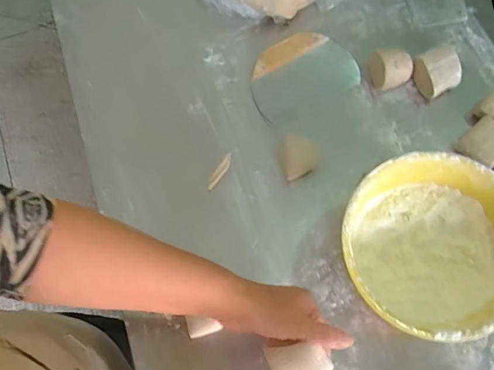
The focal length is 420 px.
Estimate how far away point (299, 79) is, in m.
0.604
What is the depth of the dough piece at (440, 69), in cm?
59.0
